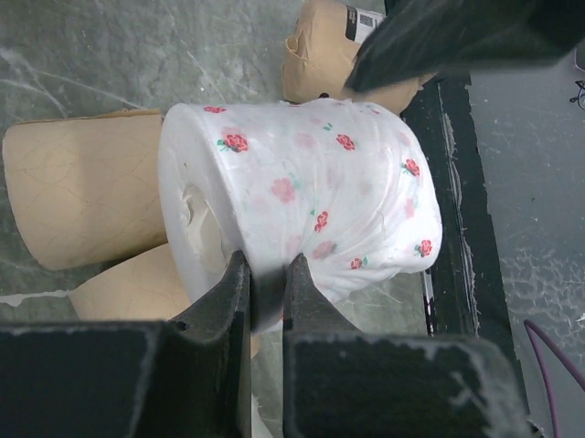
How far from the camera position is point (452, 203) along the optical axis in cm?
45.9

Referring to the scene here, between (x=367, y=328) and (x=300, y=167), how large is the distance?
1.010 feet

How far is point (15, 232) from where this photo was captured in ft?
1.043

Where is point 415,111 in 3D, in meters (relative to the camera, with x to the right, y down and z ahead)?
(0.163, -0.145, 0.470)

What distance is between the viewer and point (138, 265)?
253 millimetres

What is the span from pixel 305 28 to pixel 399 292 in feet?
0.985

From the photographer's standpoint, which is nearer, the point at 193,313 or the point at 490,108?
the point at 193,313

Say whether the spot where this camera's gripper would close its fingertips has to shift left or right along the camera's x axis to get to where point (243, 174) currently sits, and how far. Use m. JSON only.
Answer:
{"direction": "left", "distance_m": 0.018}

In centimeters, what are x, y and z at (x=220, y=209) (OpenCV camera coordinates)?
(-2.6, -0.4, 13.4)

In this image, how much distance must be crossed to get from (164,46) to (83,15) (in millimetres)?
84

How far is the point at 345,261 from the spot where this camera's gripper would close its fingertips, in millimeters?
23

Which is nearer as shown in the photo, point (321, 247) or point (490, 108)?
point (321, 247)

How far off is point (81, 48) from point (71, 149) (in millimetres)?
180

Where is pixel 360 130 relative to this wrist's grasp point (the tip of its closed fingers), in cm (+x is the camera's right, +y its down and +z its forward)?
(3.0, -6.0, 1.4)

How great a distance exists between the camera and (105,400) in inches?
1.15

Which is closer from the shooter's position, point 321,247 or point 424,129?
point 321,247

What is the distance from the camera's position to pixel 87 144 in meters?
0.254

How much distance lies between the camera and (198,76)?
39.4cm

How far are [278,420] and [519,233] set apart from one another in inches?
15.53

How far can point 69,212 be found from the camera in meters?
0.245

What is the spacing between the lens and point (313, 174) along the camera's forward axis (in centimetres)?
14.0

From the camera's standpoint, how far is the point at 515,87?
1.751 feet

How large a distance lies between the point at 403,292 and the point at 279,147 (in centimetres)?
33.3

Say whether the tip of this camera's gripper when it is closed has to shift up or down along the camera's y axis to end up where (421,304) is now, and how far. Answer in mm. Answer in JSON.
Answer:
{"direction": "down", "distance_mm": 80}

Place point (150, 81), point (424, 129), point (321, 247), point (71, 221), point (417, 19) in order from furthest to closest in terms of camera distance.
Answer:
1. point (424, 129)
2. point (150, 81)
3. point (71, 221)
4. point (321, 247)
5. point (417, 19)

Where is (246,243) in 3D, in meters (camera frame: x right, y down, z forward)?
(-0.016, 0.007, 0.123)

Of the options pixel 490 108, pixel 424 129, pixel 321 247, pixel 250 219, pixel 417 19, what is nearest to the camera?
pixel 417 19
